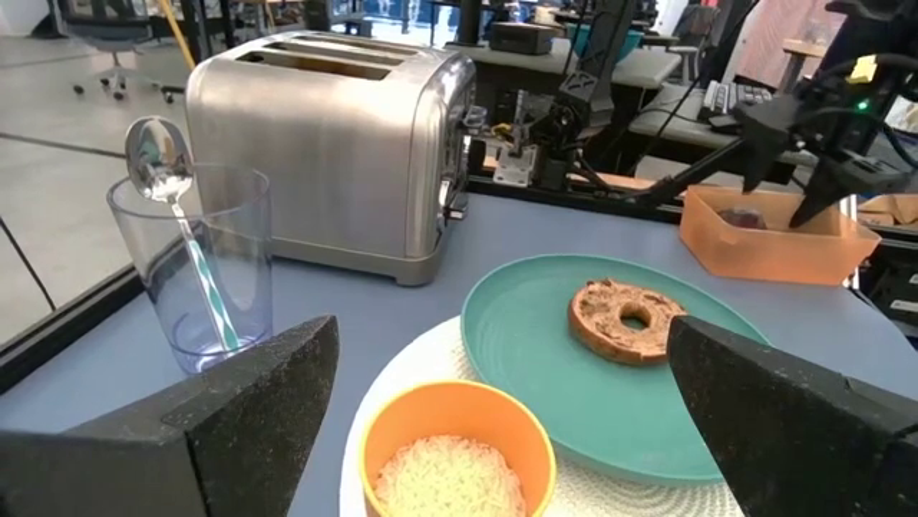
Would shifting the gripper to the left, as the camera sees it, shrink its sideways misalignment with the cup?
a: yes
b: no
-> a
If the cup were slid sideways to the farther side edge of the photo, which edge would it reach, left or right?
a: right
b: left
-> a
